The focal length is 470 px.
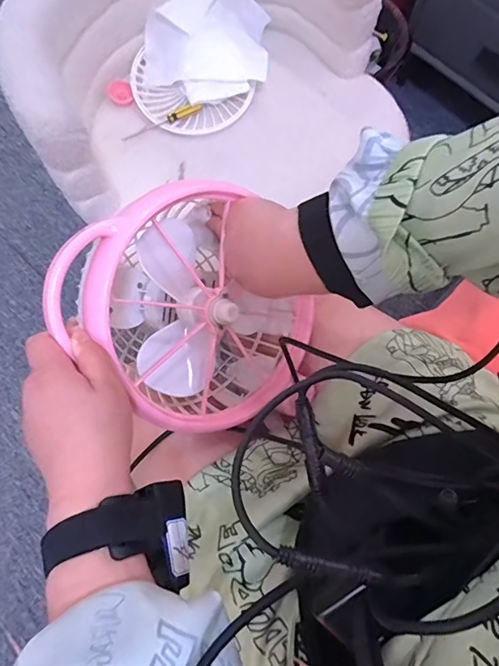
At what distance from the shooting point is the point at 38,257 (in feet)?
3.598

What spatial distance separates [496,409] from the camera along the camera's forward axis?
0.411 metres

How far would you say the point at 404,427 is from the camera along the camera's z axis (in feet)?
1.307

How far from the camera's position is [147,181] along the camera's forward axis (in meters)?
0.680

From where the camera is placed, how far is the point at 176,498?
335 mm

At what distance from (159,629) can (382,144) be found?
0.296 metres

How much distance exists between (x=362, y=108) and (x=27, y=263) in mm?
812

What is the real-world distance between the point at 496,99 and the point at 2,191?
116.4 cm

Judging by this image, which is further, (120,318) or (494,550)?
(120,318)

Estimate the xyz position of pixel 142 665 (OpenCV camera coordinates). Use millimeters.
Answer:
(-51, 158, 222)

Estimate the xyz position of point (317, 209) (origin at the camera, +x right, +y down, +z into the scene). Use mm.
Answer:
(43, -78, 297)

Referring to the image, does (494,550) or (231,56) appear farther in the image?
(231,56)

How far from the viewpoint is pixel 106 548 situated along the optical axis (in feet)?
0.866

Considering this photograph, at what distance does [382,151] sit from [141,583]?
284mm

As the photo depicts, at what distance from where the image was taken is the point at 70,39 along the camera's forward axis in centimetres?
61.2

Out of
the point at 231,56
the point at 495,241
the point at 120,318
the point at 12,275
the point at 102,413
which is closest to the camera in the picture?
the point at 495,241

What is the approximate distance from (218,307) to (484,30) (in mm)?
954

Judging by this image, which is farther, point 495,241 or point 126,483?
point 126,483

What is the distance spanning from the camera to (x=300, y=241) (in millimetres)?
304

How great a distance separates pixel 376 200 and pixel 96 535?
24.7 cm

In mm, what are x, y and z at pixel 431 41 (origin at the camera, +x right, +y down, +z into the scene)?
(403, -645, 1037)

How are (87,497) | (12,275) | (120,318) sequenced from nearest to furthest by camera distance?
(87,497), (120,318), (12,275)

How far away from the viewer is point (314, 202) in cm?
30.6
